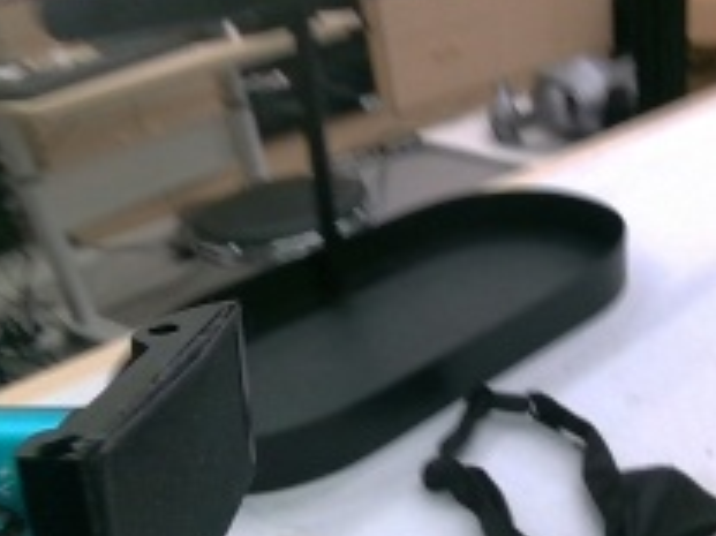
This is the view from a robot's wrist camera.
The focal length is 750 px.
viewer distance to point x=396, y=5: 299.1 centimeters
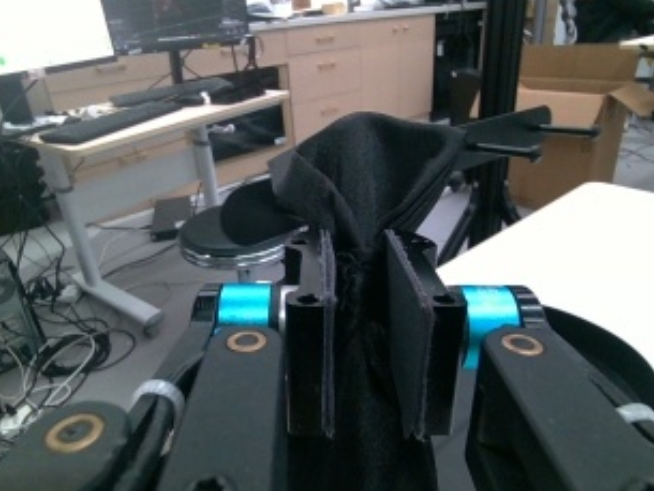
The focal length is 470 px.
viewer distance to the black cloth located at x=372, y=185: 11.6 centimeters
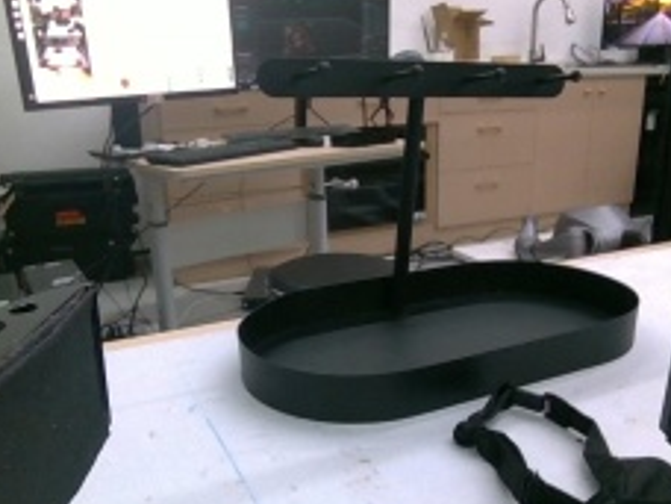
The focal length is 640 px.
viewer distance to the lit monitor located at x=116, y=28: 165.6 centimeters
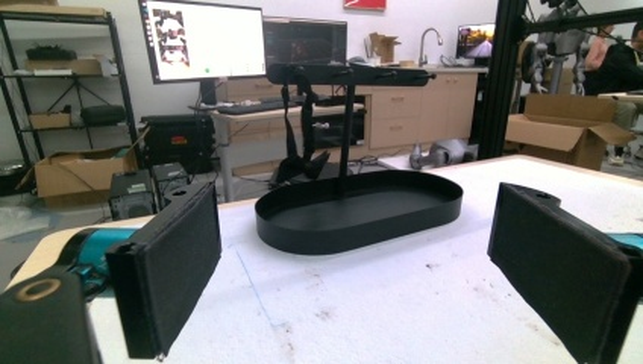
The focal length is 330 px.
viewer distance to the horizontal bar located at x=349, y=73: 42.5 centimeters
